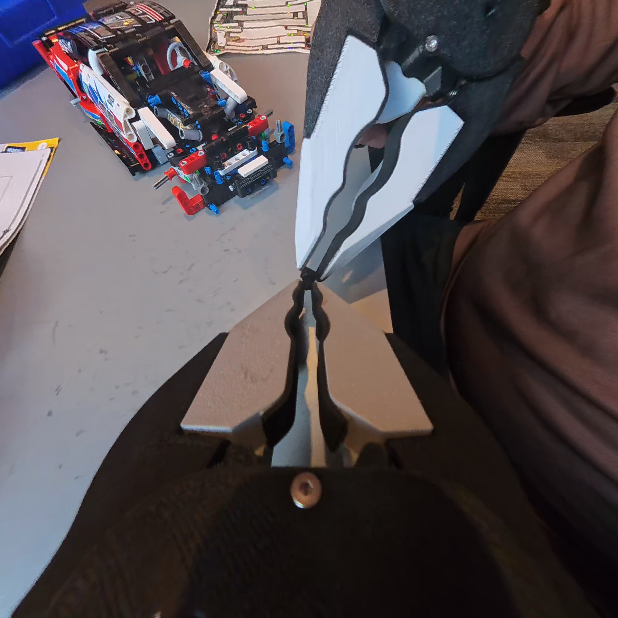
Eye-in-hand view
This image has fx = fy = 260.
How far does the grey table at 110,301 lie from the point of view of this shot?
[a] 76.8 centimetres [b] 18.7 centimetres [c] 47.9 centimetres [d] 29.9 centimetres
b
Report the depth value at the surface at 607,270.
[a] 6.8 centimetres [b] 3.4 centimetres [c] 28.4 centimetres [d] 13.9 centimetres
d
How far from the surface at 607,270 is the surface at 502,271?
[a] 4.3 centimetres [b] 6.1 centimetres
b
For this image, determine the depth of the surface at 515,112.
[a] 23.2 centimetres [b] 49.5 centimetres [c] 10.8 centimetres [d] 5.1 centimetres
a
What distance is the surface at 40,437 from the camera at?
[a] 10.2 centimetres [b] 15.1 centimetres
b
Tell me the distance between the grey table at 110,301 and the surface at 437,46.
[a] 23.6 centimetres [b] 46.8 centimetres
a
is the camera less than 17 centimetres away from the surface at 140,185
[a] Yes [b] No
b
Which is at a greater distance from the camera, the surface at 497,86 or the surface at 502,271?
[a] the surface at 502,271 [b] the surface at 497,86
a
